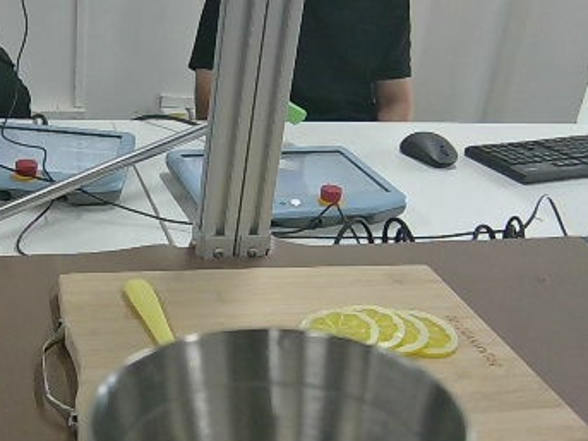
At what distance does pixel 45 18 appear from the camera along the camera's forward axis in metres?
2.400

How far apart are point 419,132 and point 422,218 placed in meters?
0.308

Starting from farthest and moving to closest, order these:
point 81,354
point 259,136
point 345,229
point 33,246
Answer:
point 345,229, point 33,246, point 259,136, point 81,354

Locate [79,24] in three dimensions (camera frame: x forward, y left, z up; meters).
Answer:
(2.443, 0.669, 0.614)

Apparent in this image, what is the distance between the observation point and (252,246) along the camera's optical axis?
71.4cm

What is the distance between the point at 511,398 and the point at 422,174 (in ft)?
2.575

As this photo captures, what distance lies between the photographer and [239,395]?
13.5cm

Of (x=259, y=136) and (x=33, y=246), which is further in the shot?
(x=33, y=246)

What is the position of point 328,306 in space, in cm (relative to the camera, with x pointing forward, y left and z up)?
(63.9, -2.7, -6.8)

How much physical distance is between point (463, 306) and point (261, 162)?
8.09 inches

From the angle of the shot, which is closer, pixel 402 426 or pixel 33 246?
pixel 402 426

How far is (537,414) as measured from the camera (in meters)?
0.552

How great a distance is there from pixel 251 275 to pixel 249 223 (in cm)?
5.9

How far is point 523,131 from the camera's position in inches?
63.49

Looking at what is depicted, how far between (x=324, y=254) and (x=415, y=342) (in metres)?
0.178

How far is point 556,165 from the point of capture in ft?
4.575

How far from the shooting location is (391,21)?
1756 mm

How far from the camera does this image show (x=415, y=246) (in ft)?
2.652

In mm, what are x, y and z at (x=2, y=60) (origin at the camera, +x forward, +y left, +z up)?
(1434, 541, 298)

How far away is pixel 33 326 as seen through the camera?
57.6cm

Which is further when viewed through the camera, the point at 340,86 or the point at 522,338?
the point at 340,86

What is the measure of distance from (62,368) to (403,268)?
0.324 meters

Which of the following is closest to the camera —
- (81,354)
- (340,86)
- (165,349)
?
(165,349)
